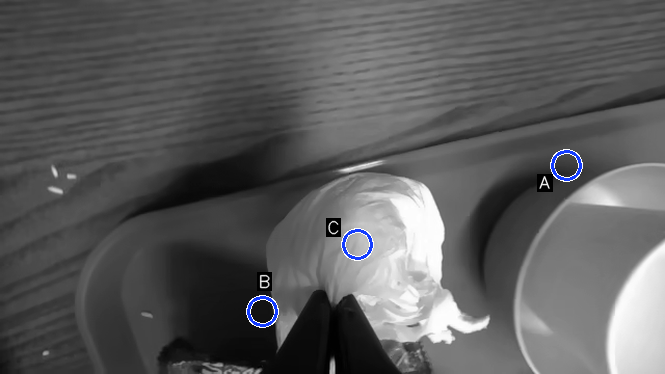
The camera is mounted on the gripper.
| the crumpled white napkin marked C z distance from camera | 0.09 meters |
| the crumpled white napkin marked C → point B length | 0.12 meters |
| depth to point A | 0.19 meters |
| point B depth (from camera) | 0.18 meters |
